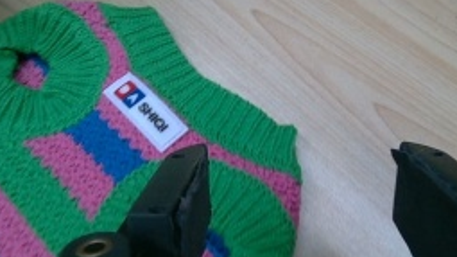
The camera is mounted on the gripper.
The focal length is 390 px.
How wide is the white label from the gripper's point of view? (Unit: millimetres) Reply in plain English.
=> The estimated width of the white label is 14 mm.
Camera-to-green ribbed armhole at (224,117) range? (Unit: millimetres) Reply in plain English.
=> The estimated depth of the green ribbed armhole at (224,117) from the camera is 157 mm.
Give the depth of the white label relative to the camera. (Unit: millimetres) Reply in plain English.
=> The white label is at a depth of 156 mm.
